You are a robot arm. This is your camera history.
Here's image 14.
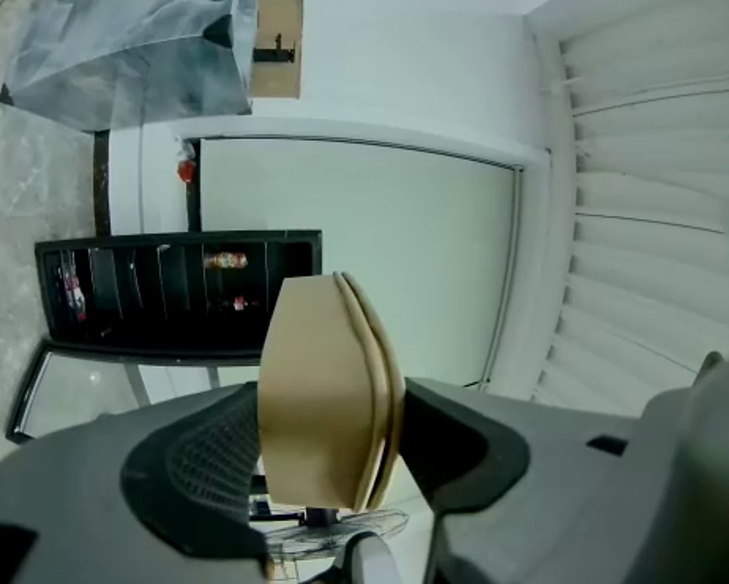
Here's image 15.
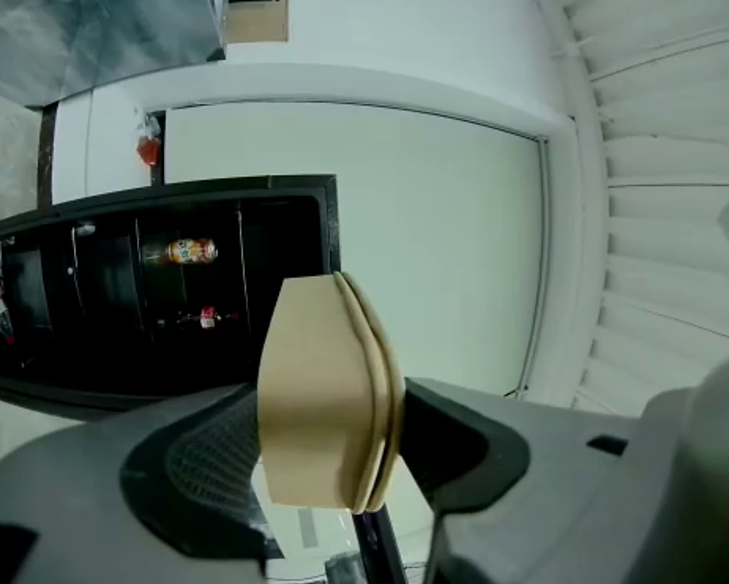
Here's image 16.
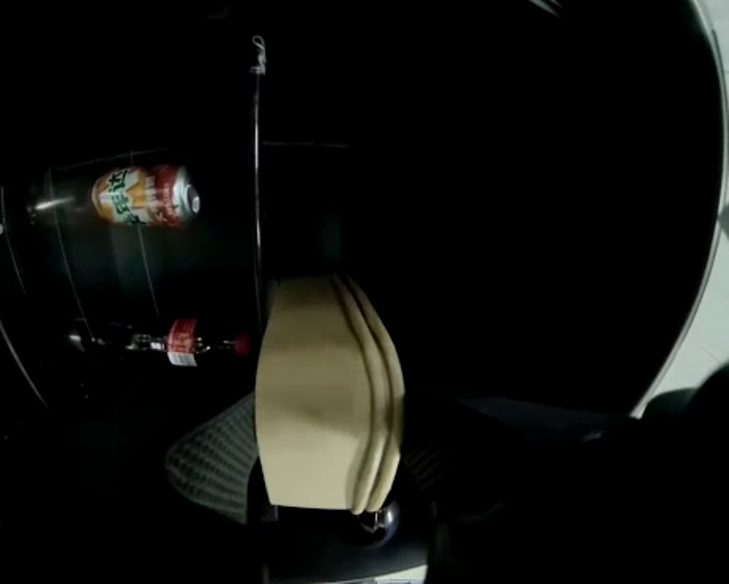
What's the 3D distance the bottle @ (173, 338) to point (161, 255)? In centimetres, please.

12 centimetres

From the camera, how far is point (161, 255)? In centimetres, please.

25 centimetres

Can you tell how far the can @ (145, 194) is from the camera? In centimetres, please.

15 centimetres

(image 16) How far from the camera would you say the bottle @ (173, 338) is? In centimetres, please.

23 centimetres

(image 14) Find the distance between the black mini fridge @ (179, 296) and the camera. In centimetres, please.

85 centimetres

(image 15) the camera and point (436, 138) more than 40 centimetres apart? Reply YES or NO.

YES

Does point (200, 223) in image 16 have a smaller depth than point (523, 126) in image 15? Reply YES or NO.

YES

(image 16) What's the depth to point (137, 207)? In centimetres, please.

15 centimetres

